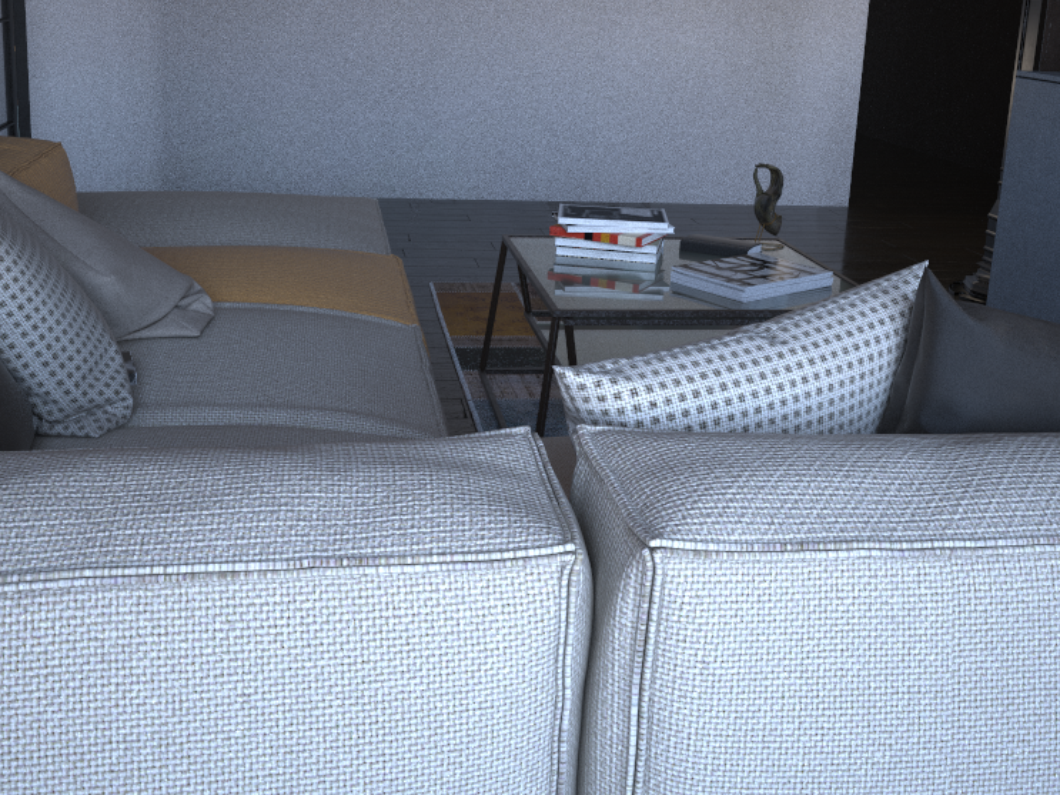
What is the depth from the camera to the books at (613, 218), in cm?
312.3
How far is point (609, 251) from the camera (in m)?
3.132
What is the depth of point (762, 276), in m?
2.855
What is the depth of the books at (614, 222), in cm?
312.7
